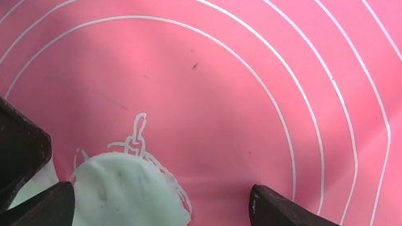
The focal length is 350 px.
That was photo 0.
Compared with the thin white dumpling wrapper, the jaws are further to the right in the image.
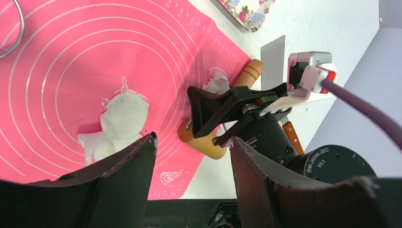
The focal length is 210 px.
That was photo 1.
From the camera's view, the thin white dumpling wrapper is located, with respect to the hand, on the left.
